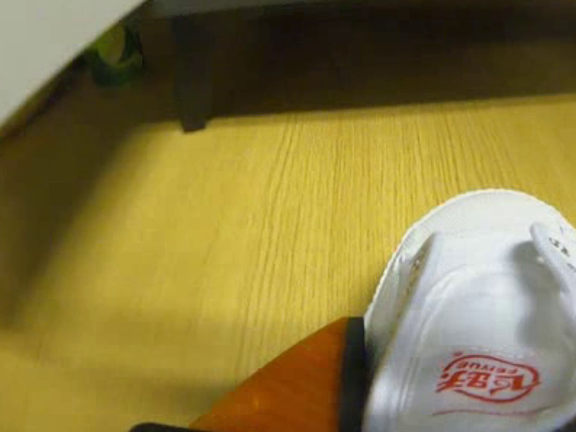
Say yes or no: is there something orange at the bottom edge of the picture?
Yes, there is.

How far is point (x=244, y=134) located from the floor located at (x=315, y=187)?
92 millimeters

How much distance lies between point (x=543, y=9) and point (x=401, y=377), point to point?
525 millimeters

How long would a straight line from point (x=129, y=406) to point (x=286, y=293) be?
112 millimeters

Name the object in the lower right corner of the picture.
A white shoe

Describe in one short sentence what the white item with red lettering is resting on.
The white shoe is on the wood-grain floor.

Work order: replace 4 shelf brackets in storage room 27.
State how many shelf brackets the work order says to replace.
4 shelf brackets

